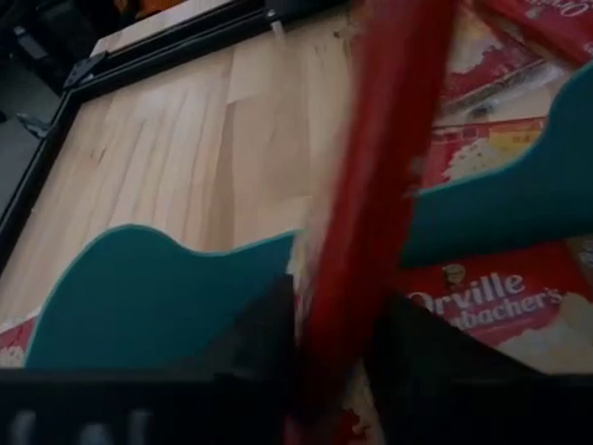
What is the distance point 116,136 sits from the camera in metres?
0.478

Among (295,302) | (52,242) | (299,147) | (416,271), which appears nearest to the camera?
(295,302)

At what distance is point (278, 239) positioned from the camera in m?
0.209

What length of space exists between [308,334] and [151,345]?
0.481 ft

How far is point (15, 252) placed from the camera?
0.420m

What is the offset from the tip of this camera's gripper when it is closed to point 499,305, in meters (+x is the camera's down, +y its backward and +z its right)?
(0.016, -0.061, 0.077)

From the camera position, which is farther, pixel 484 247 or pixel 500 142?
pixel 500 142

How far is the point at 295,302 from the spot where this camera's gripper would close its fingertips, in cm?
2.0

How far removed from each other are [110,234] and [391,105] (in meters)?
0.164

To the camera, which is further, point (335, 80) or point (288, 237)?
point (335, 80)

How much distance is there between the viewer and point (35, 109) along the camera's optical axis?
299.7cm

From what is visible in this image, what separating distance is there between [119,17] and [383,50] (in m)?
3.011

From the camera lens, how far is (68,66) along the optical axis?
271.8 centimetres

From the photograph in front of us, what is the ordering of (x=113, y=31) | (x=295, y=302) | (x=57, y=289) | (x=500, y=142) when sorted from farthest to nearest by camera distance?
(x=113, y=31) > (x=500, y=142) > (x=57, y=289) > (x=295, y=302)

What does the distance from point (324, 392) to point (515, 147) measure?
24.0 cm

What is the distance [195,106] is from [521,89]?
1.055 feet

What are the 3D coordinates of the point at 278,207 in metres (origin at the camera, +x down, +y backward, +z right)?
(-0.012, -0.319, -0.014)

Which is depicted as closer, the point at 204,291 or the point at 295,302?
the point at 295,302

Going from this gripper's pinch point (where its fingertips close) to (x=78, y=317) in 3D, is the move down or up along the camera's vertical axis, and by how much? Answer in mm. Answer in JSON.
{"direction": "down", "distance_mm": 22}

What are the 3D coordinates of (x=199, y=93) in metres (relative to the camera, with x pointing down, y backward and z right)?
(-0.149, -0.462, -0.112)

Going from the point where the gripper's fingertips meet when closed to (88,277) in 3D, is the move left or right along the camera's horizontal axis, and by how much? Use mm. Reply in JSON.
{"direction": "left", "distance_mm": 106}

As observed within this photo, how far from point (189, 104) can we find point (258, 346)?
0.437m

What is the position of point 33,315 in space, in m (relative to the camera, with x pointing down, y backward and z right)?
(0.082, -0.345, -0.229)

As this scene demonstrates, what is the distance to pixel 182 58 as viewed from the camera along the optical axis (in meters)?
0.516

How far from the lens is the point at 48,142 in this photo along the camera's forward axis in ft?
1.653

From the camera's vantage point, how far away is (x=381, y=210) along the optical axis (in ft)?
0.230

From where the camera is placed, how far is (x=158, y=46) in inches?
21.82
